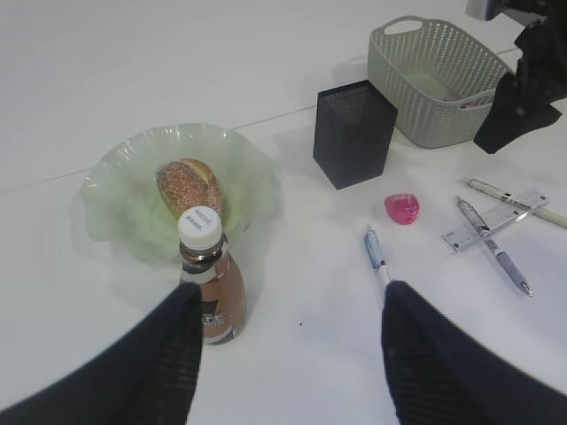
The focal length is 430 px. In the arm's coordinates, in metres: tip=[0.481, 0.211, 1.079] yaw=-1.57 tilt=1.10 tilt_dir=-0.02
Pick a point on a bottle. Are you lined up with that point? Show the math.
Bottle: at (209, 266)
Going straight down, the gripper lands: below the picture
Error right in the picture ~ -0.054 m
Error up in the picture ~ 0.133 m
Picture right, in the arm's axes = (cos(yaw), sin(yaw)) = (cos(-1.57), sin(-1.57)) = (0.001, -1.000)
Picture up, in the arm's axes = (-sin(yaw), cos(yaw)) = (1.000, 0.001)
Move = error right * picture right + error up * picture up = -0.054 * (0.001, -1.000) + 0.133 * (1.000, 0.001) = (0.133, 0.054) m
New position = tip + move = (0.481, 0.211) + (0.133, 0.054) = (0.614, 0.265) m
Distance to move = sqrt(0.133**2 + 0.054**2) = 0.144 m
Lined up (within 0.02 m)? 0.144 >= 0.02, so no
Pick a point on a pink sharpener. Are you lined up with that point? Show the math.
Pink sharpener: at (402, 207)
Going straight down, the gripper lands: below the picture
Error right in the picture ~ 0.153 m
Error up in the picture ~ 0.292 m
Picture right, in the arm's axes = (cos(yaw), sin(yaw)) = (cos(-1.57), sin(-1.57)) = (0.001, -1.000)
Picture up, in the arm's axes = (-sin(yaw), cos(yaw)) = (1.000, 0.001)
Move = error right * picture right + error up * picture up = 0.153 * (0.001, -1.000) + 0.292 * (1.000, 0.001) = (0.292, -0.153) m
New position = tip + move = (0.481, 0.211) + (0.292, -0.153) = (0.773, 0.058) m
Distance to move = sqrt(0.292**2 + (-0.153)**2) = 0.330 m
Lined up (within 0.02 m)? 0.330 >= 0.02, so no
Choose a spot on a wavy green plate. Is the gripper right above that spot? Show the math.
Wavy green plate: at (127, 212)
Going straight down, the gripper lands: below the picture
Error right in the picture ~ -0.179 m
Error up in the picture ~ 0.277 m
Picture right, in the arm's axes = (cos(yaw), sin(yaw)) = (cos(-1.57), sin(-1.57)) = (0.001, -1.000)
Picture up, in the arm's axes = (-sin(yaw), cos(yaw)) = (1.000, 0.001)
Move = error right * picture right + error up * picture up = -0.179 * (0.001, -1.000) + 0.277 * (1.000, 0.001) = (0.277, 0.179) m
New position = tip + move = (0.481, 0.211) + (0.277, 0.179) = (0.758, 0.390) m
Distance to move = sqrt(0.277**2 + 0.179**2) = 0.330 m
Lined up (within 0.02 m)? 0.330 >= 0.02, so no
